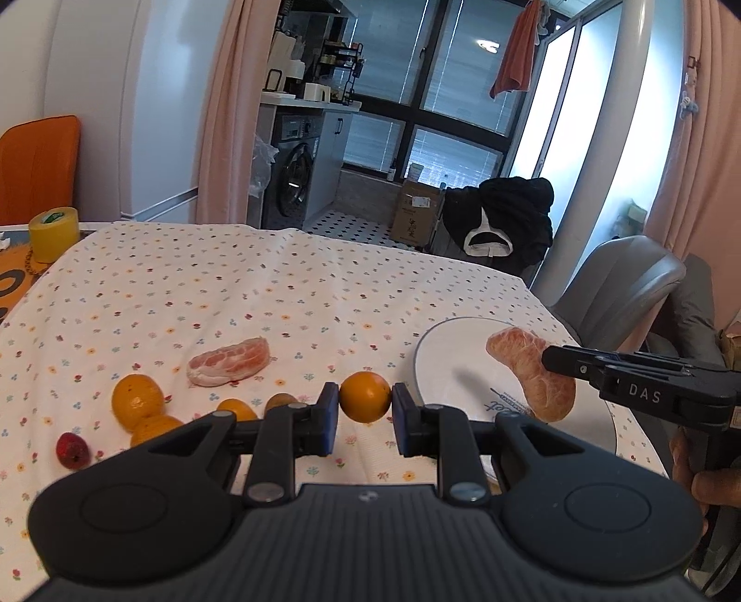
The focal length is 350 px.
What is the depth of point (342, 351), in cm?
30.1
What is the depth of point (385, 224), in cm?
275.8
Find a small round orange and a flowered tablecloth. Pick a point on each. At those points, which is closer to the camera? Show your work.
Small round orange: pixel (364, 403), depth ≈ 14.2 cm
Flowered tablecloth: pixel (277, 287), depth ≈ 37.6 cm
Compare the depths: 14.2 < 37.6
Closer: small round orange
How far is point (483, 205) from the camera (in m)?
1.154
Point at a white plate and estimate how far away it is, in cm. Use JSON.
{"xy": [444, 351], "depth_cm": 30.6}
